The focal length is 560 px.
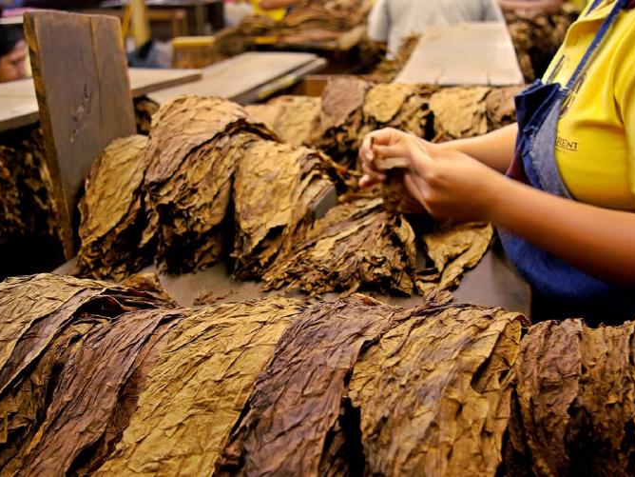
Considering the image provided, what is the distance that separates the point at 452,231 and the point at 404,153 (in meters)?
0.29

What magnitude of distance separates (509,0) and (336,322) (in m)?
5.10

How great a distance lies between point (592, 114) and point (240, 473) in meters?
0.78

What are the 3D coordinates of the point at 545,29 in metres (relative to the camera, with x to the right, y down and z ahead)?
(1.76, -1.61, 4.38)

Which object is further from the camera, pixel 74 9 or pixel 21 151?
pixel 74 9

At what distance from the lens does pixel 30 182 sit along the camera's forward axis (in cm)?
182

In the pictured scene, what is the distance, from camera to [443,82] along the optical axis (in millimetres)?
2205

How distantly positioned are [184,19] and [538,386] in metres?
6.80

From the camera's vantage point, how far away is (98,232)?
1.39 m

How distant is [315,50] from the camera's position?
4.55m

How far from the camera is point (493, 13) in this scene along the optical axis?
13.6 ft

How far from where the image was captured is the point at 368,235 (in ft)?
4.22

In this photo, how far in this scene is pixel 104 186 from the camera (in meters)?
1.48

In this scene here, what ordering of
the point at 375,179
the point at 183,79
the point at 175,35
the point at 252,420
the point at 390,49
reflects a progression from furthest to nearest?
the point at 175,35, the point at 390,49, the point at 183,79, the point at 375,179, the point at 252,420

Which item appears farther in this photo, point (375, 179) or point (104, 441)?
point (375, 179)

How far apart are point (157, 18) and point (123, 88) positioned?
5448mm

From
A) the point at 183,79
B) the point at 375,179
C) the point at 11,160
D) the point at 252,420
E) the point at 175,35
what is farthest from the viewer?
the point at 175,35

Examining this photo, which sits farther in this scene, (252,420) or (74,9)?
(74,9)

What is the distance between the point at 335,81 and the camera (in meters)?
2.08

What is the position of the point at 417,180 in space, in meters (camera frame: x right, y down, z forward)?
(0.21, -0.12, 1.19)

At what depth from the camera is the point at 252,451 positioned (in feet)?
2.10

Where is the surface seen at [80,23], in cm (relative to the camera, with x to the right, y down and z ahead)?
(-62, -56, 147)

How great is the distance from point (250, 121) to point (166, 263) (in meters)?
0.44
